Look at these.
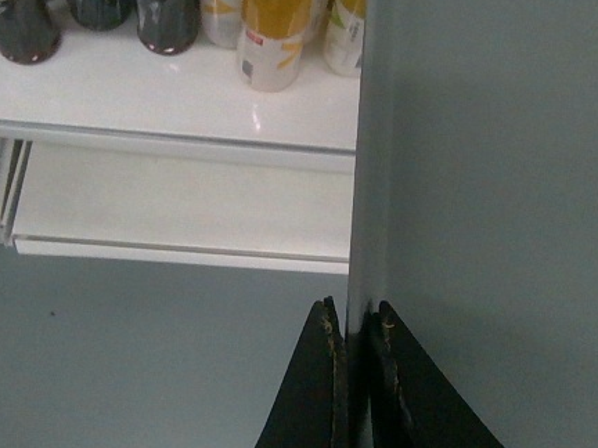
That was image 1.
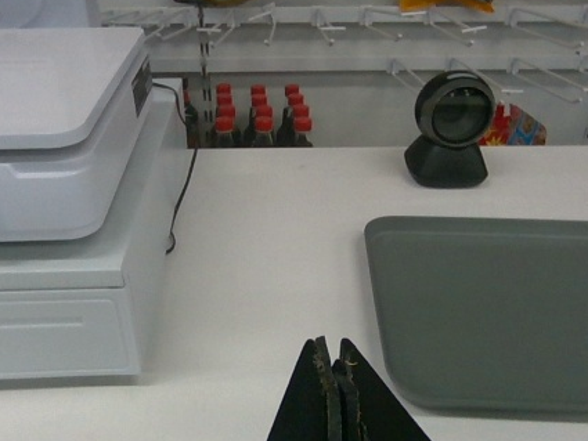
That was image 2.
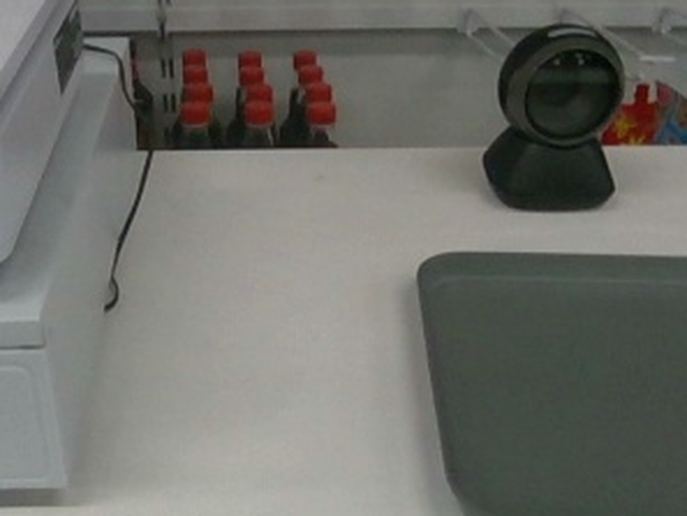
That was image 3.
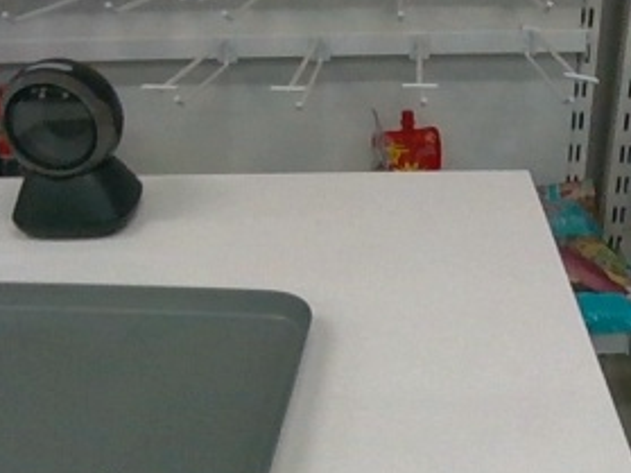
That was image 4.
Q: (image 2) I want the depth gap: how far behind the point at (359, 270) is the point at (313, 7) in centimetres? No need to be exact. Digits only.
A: 57
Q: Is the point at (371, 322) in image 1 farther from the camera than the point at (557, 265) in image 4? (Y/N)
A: N
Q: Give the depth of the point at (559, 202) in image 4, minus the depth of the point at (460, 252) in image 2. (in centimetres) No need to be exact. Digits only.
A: 68
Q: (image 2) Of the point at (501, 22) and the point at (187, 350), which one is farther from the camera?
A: point at (501, 22)
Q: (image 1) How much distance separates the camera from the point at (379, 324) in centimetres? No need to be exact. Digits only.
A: 9
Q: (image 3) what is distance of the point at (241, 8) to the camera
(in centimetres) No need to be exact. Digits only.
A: 119
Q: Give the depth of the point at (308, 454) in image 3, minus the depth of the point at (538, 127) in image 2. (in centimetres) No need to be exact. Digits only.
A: -55
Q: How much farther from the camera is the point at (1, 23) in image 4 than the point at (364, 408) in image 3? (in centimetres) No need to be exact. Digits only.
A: 75
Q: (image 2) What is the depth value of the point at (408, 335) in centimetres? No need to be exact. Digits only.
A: 45
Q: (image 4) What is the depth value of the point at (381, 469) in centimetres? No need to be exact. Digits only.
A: 47
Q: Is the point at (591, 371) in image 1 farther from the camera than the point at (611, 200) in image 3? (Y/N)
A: N
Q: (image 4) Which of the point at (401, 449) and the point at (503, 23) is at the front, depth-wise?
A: point at (401, 449)
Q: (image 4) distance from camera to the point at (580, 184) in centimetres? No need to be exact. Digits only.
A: 130
